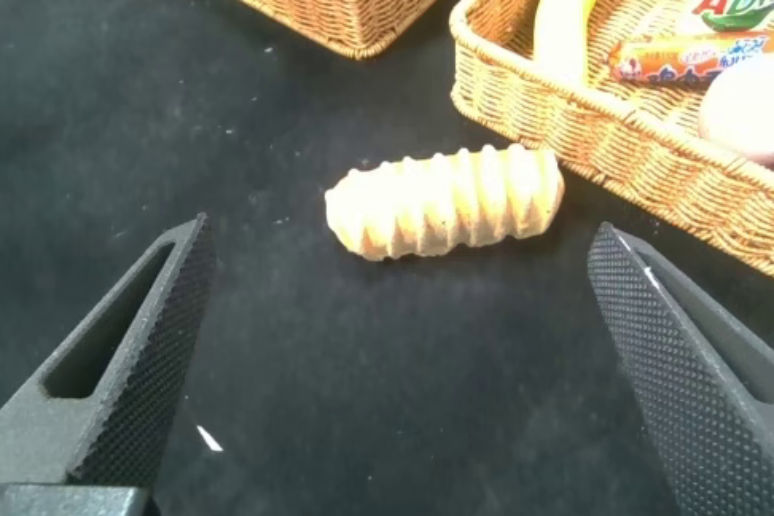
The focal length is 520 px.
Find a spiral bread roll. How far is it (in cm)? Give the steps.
Location: (414, 207)
Edges: (327, 220), (563, 186)
Size in pixels = √((563 - 327)² + (220 - 186)²) = 238 px
Actual size ≈ 14.1 cm
Depth = focal length × actual size / size in pixels = 520 × 14.1 / 238 = 30.8 cm
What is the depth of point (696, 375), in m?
0.082
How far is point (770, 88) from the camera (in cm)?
28.1
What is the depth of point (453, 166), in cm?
31.4
